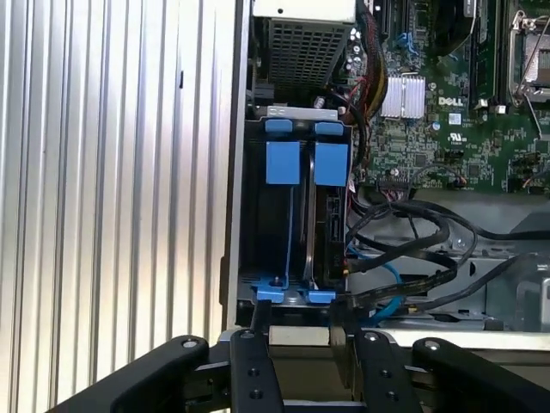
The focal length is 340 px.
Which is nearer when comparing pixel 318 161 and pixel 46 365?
pixel 318 161

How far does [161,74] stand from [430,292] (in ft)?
1.105

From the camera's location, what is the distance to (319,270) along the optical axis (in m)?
0.215

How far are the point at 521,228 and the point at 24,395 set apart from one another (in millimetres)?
517

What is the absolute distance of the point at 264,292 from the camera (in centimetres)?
20.2

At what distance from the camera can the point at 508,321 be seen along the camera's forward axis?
243 mm

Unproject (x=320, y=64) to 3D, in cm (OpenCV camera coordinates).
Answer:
(3.6, -11.2, 25.9)

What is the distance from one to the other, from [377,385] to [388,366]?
0.010 m

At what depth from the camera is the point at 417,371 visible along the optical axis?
3.90 inches

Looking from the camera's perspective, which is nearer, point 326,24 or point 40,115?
point 326,24

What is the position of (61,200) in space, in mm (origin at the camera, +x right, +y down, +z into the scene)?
(-223, -11, 353)

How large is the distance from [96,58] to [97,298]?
252 millimetres

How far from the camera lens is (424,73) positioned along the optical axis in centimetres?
35.2

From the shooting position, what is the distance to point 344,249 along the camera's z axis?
0.696ft

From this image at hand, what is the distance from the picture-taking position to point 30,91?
353 mm

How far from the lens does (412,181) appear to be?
34.4cm

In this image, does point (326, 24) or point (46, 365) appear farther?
point (46, 365)

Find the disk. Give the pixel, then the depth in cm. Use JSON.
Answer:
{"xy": [331, 233], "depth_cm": 21.4}
